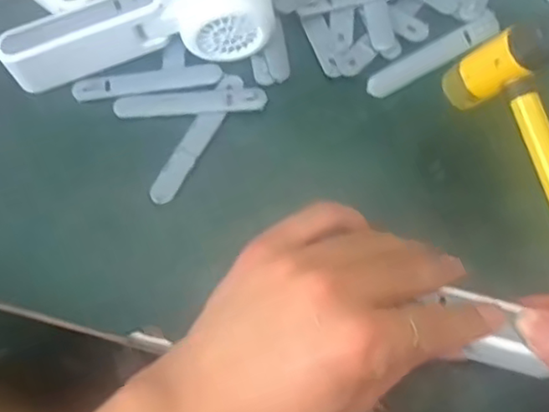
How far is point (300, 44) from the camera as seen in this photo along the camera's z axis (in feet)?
1.35

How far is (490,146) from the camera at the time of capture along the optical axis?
0.38m

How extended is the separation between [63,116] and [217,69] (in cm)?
10.2

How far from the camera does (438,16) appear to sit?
0.42m

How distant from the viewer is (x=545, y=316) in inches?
11.99

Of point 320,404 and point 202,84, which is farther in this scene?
point 202,84

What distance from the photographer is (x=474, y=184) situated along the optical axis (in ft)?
1.25

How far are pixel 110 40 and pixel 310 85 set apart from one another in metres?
0.13

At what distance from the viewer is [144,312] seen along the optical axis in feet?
1.16

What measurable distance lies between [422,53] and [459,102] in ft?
0.30

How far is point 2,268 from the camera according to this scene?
36.0 cm

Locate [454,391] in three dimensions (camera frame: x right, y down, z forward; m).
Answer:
(0.095, 0.098, 0.341)

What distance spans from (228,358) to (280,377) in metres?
0.02

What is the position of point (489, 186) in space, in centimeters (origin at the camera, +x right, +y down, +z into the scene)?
(12.4, -1.1, 37.6)

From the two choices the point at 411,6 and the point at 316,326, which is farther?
the point at 411,6

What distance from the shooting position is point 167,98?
39.8cm

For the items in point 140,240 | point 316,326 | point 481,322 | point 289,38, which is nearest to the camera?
point 316,326

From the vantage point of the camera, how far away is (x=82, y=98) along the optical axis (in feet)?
1.31

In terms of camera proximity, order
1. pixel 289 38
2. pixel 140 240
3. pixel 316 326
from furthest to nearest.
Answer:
1. pixel 289 38
2. pixel 140 240
3. pixel 316 326

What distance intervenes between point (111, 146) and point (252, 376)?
19.0 centimetres

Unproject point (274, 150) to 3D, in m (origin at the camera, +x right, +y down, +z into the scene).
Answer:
(-0.001, -0.035, 0.395)

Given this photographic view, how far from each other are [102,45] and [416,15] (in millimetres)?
201

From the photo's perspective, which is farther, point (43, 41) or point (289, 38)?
point (289, 38)
